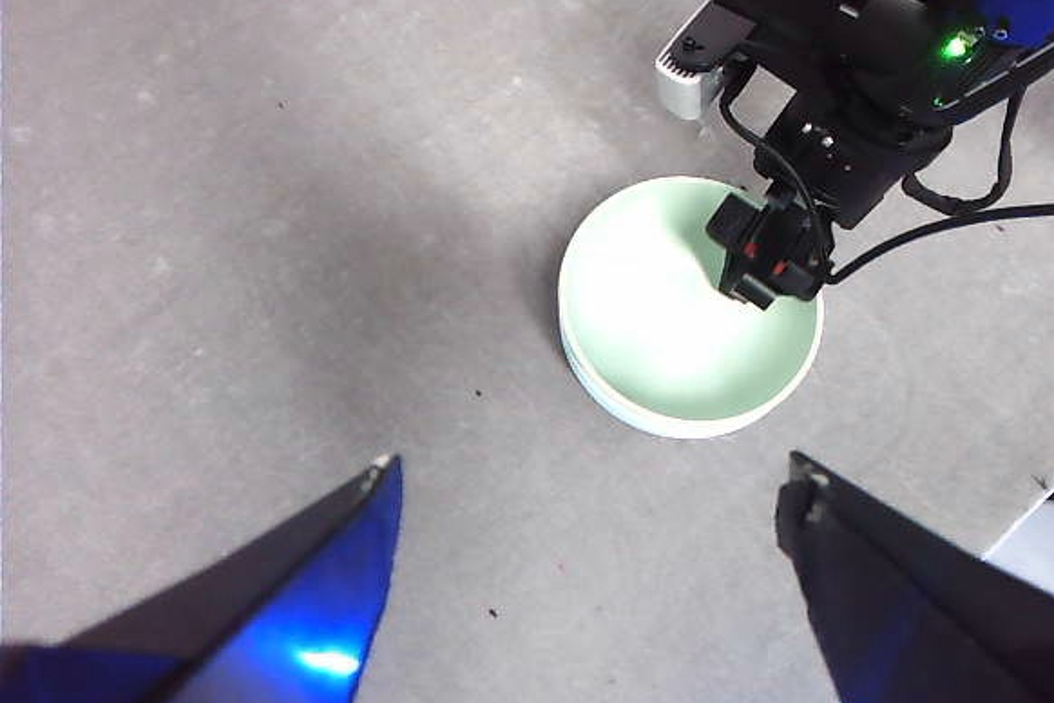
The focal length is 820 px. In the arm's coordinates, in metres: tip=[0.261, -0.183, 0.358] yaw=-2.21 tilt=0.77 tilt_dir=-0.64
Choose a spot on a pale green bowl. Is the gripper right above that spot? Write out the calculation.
Pale green bowl: at (685, 361)
Going straight down, the gripper lands at: (598, 628)
Error right in the picture ≈ 0.050 m
Error up in the picture ≈ 0.136 m
Picture right, in the arm's axes = (cos(yaw), sin(yaw)) = (cos(-2.21), sin(-2.21)) = (-0.597, -0.803)
Picture up, in the arm's axes = (-sin(yaw), cos(yaw)) = (0.803, -0.597)
Move = error right · picture right + error up · picture up = 0.050 · (-0.597, -0.803) + 0.136 · (0.803, -0.597) = (0.079, -0.121) m
Target = tip + move = (0.261, -0.183) + (0.079, -0.121) = (0.340, -0.304) m
Distance to move = √(0.079² + (-0.121)²) = 0.145 m
Lined up (within 0.02 m)? 0.145 ≥ 0.02, so no
